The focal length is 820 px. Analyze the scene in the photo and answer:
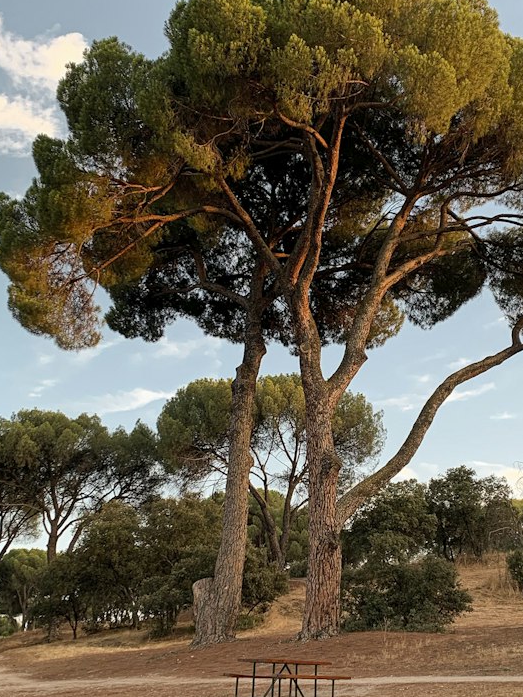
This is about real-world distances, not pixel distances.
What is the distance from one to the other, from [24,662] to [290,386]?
15.4 metres

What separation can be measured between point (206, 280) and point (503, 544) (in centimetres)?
2261

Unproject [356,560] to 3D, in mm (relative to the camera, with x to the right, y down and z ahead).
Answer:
(2569, 5710, 21782)

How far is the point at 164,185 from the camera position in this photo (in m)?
16.3

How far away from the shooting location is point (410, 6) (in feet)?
50.3

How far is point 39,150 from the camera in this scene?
54.9 ft

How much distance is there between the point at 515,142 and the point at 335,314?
255 inches

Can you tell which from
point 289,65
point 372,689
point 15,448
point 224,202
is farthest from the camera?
point 15,448

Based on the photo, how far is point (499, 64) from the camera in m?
15.1

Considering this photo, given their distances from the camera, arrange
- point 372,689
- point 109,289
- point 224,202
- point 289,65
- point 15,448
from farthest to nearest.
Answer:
point 15,448
point 109,289
point 224,202
point 289,65
point 372,689

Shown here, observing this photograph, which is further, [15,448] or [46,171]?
[15,448]

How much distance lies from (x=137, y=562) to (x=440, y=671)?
63.3 feet

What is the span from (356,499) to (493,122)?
7.62 meters

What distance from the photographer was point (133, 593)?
30652mm

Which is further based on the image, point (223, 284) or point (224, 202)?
point (223, 284)

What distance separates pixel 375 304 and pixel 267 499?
68.1 feet

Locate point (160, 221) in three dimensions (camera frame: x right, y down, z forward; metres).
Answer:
(-2.01, -2.55, 16.77)

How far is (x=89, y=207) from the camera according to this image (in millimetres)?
15243

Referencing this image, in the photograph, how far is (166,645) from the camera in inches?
827

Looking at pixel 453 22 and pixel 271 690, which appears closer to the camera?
pixel 271 690

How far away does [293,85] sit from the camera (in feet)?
46.8

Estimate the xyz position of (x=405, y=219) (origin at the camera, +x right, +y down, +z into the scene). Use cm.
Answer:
(297, -265, 1683)

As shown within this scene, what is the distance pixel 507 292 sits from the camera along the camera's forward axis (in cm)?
1857
